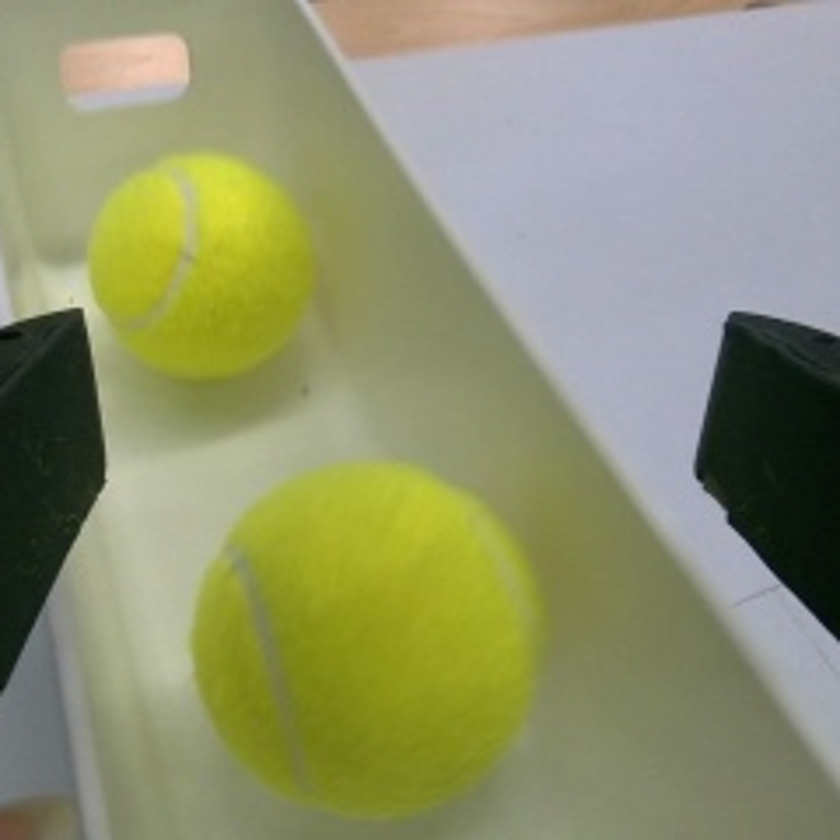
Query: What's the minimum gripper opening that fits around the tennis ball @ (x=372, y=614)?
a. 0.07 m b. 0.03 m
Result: a
